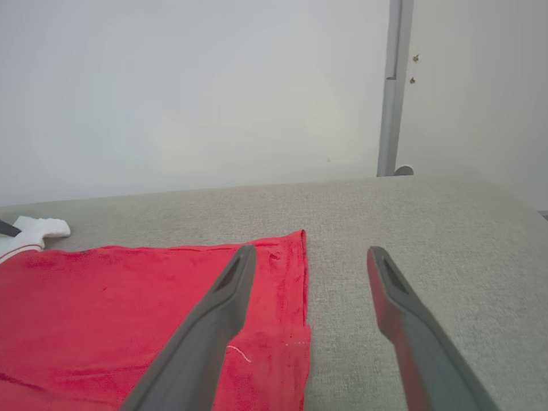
Input: Point to a vertical post, then give the depth in m.
Output: <394, 85>, 0.496 m
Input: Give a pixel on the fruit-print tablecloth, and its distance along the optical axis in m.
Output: I'd need a view that shows the fruit-print tablecloth, and this one doesn't.
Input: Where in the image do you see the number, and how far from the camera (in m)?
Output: I can't see the number here.
Input: How far back from the lens is point <124, 75>? Use m. Use a full sentence.
Output: From where the picture was taken, point <124, 75> is about 0.506 m away.
Input: Between point <261, 378> and point <109, 362>, which is nearer the lens? Use a full sentence.
Output: The nearer to the camera, of point <109, 362> and point <261, 378>, is point <261, 378>.
